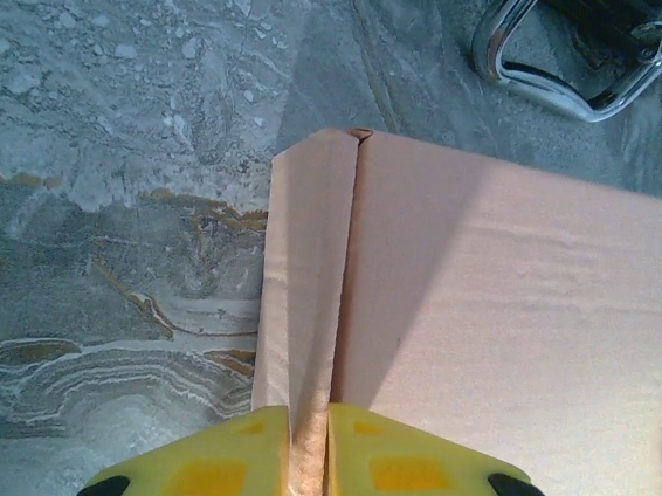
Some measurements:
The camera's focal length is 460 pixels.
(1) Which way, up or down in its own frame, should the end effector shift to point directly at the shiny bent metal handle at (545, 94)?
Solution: In the tool frame, the vertical direction toward the shiny bent metal handle at (545, 94) is up.
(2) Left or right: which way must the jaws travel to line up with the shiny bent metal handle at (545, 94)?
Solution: For the shiny bent metal handle at (545, 94), it's right.
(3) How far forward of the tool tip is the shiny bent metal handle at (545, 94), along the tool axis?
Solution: 12.8 cm along the approach axis.
